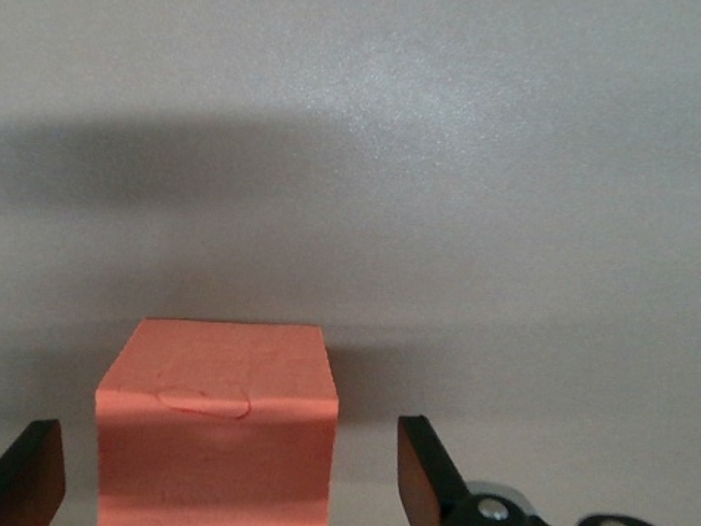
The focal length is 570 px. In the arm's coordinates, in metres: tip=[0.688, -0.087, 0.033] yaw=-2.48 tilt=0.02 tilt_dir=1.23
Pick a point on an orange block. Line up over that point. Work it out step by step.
Orange block: pixel (217, 413)
Going straight down, the gripper lands at: (231, 427)
Gap right in the picture ~ -0.002 m
Gap up in the picture ~ 0.013 m
Picture right, in the arm's axes = (cos(yaw), sin(yaw)) = (cos(-2.48), sin(-2.48)) = (-0.789, -0.614)
Picture up, in the arm's axes = (-sin(yaw), cos(yaw)) = (0.614, -0.789)
Move = gap right * picture right + gap up * picture up = -0.002 * (-0.789, -0.614) + 0.013 * (0.614, -0.789) = (0.010, -0.009) m
Goal = tip + move = (0.688, -0.087) + (0.010, -0.009) = (0.698, -0.096) m
Distance to move = sqrt(0.010**2 + (-0.009)**2) = 0.013 m
Lined up before the move (within 0.02 m)? 0.013 < 0.02, so yes
